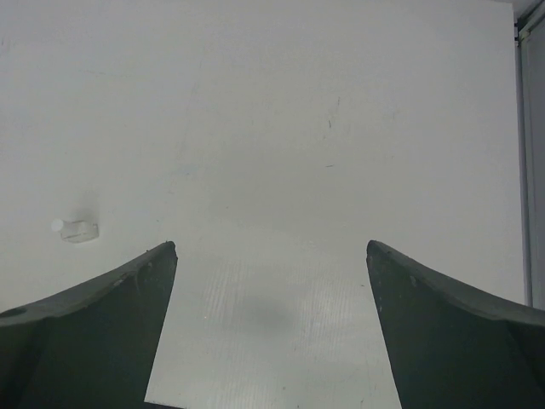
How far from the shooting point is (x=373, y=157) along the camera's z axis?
0.491m

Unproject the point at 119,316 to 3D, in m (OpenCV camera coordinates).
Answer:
(-0.045, 0.032, 0.097)

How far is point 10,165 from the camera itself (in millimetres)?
474

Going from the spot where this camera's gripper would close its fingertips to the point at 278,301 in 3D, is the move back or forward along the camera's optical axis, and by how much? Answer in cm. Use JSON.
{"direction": "forward", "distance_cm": 28.5}

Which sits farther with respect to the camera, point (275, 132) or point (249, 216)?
point (275, 132)

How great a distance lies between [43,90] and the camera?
50.5 centimetres

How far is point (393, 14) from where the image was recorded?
1.833ft

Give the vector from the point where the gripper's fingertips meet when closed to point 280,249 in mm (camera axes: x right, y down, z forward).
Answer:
(11, 37, 303)

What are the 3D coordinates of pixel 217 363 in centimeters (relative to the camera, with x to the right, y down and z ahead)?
(-7.0, 19.3, 41.3)

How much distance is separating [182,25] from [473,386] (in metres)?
0.612

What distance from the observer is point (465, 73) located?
0.533m

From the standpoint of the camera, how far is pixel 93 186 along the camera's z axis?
18.47 inches

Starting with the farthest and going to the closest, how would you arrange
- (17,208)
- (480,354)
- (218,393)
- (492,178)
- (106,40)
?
(106,40)
(492,178)
(17,208)
(218,393)
(480,354)

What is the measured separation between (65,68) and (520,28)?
0.772 meters

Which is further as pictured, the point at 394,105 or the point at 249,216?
the point at 394,105

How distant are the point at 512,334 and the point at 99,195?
50.1 centimetres

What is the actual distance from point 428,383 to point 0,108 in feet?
2.099

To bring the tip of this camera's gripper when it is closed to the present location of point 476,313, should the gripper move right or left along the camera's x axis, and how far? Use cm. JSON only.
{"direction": "right", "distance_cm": 4.5}

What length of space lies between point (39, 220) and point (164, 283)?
1.392 feet

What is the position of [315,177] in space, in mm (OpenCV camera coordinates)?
(61, -45, 481)

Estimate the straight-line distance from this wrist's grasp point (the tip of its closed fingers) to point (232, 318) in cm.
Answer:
30.9

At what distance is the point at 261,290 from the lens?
1.435 feet

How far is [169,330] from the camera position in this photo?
422 mm

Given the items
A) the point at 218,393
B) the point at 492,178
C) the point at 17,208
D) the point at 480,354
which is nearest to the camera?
the point at 480,354

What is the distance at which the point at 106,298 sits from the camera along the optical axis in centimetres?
8.9

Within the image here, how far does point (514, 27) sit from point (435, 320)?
2.288 ft

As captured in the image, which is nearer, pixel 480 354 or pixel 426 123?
pixel 480 354
